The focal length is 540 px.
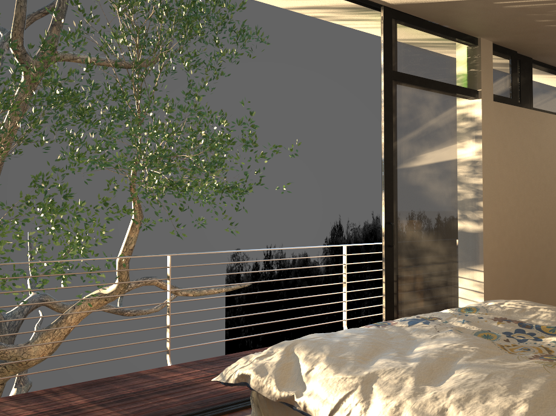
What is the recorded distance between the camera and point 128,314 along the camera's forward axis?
13255mm

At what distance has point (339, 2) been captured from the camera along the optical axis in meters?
3.64

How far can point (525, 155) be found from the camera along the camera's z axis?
178 inches

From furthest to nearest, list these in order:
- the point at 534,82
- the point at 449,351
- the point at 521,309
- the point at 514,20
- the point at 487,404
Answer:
the point at 534,82, the point at 514,20, the point at 521,309, the point at 449,351, the point at 487,404

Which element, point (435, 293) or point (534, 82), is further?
point (534, 82)

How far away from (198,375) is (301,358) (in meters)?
1.85

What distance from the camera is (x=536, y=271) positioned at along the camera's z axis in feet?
15.1

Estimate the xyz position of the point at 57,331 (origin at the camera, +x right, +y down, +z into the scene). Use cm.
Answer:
(-384, 216, 970)

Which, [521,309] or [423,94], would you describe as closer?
[521,309]

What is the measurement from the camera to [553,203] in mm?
4794

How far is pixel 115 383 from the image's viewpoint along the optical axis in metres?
3.41

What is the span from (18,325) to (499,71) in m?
10.1

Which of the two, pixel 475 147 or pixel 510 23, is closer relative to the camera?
pixel 510 23

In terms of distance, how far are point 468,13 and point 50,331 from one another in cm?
881

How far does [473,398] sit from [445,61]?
3148 millimetres

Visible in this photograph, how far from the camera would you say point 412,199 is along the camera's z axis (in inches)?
147

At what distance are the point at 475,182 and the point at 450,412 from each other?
10.2ft

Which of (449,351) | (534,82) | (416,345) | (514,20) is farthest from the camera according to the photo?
(534,82)

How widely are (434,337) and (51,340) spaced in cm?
912

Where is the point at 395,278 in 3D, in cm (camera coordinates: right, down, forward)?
(80, 48, 363)

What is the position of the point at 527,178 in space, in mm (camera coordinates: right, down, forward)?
(2191, -256, 4548)

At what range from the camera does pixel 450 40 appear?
4.01 meters

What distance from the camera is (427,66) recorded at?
3845 millimetres
